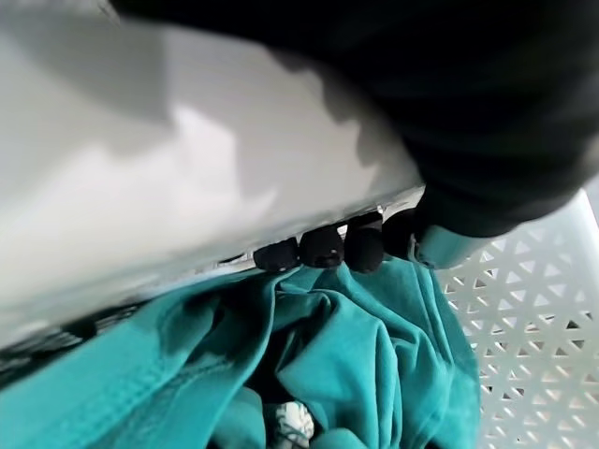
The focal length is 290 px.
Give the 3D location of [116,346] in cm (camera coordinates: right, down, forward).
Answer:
(-5.2, 2.9, 8.1)

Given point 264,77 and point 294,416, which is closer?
point 264,77

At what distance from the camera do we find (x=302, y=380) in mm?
103

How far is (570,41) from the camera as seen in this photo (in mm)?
42

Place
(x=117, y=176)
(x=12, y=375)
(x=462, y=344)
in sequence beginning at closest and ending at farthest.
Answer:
(x=117, y=176), (x=12, y=375), (x=462, y=344)

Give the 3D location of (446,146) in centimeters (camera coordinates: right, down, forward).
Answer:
(3.2, -2.1, 6.6)

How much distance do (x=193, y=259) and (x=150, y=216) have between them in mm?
13

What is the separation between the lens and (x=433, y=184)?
0.265ft

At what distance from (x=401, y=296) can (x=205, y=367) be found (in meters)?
0.110

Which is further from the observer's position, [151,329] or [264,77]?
[151,329]

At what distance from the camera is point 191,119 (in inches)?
2.10

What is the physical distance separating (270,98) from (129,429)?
0.293 ft

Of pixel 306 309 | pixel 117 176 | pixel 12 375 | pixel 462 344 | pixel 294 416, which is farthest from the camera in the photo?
pixel 462 344

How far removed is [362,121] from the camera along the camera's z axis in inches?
2.76

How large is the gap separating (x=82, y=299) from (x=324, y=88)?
0.065 meters

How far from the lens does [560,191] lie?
6.5cm

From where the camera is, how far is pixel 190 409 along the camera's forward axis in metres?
0.085

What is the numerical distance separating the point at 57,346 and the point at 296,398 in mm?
72

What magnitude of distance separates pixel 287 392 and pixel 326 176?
0.077 m

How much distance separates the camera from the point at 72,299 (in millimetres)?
54

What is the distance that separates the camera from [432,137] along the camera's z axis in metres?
0.066

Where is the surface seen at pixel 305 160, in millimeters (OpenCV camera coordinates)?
(0, -18, 66)

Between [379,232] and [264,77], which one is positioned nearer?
[264,77]
